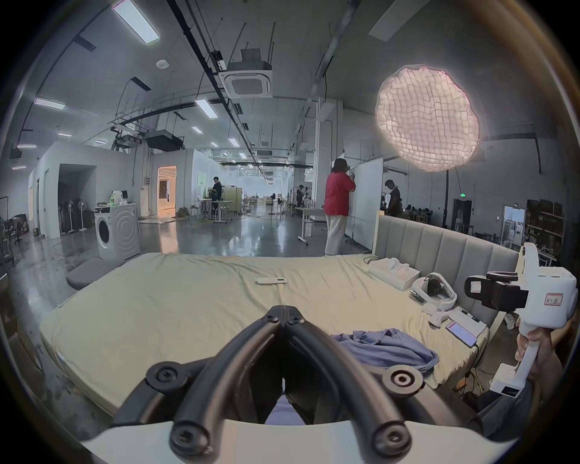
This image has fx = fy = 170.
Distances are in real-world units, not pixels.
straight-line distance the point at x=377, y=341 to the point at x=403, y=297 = 42.3 cm
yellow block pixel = can't see any yellow block
